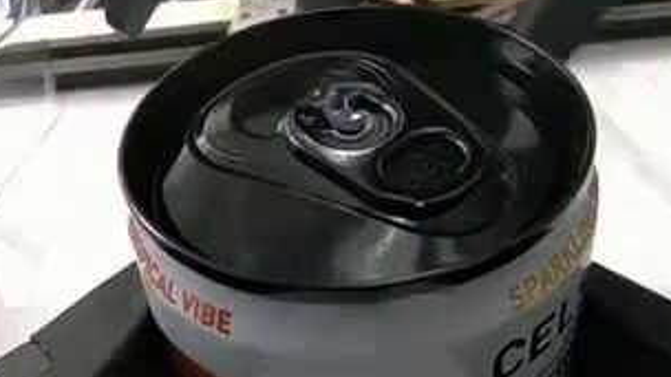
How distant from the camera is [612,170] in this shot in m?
0.390

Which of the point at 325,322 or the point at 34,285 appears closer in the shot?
the point at 325,322

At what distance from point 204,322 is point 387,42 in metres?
0.046

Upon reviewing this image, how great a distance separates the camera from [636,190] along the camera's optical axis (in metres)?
0.375

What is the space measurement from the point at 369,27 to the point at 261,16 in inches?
19.42

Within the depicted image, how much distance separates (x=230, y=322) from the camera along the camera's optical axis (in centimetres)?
6.9

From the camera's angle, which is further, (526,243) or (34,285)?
(34,285)

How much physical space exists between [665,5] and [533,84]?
1.643ft

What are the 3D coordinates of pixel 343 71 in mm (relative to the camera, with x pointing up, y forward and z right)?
(15, 91, 1)

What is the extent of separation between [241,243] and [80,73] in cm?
52.0

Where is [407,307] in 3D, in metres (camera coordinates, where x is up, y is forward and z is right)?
(-0.010, 0.064, 0.006)

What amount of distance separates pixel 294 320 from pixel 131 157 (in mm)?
29

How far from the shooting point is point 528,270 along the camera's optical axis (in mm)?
67

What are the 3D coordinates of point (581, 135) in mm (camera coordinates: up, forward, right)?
(6, 75, 25)

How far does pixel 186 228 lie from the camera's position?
2.99 inches

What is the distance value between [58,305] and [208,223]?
11.83 inches

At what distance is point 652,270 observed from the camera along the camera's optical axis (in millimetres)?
326

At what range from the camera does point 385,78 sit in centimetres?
8.9

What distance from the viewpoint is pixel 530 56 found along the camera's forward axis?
8.6 cm

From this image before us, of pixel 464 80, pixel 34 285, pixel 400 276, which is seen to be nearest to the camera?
pixel 400 276

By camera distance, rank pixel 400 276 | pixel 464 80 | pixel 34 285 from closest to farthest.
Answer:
pixel 400 276
pixel 464 80
pixel 34 285

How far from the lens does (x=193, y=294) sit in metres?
0.070

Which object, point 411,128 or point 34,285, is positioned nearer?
point 411,128
